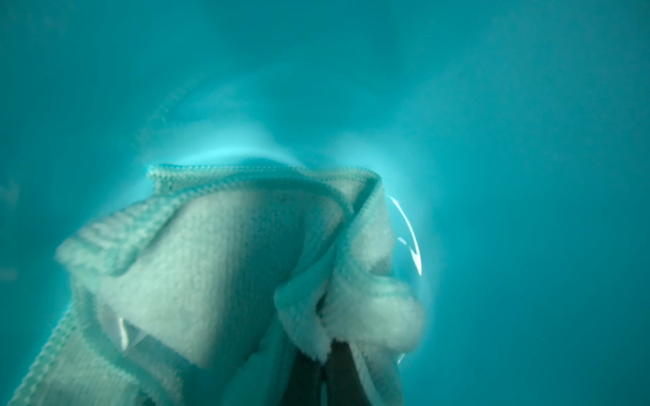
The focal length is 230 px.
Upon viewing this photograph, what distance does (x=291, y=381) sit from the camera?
63 millimetres

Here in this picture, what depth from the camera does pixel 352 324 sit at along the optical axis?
0.083 meters

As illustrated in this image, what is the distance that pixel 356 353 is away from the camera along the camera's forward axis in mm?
76

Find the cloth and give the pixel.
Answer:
(218, 267)

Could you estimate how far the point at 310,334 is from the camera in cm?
7.6

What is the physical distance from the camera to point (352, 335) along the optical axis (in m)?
0.082

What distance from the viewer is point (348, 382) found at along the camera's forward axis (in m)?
0.062

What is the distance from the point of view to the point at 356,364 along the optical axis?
71 millimetres
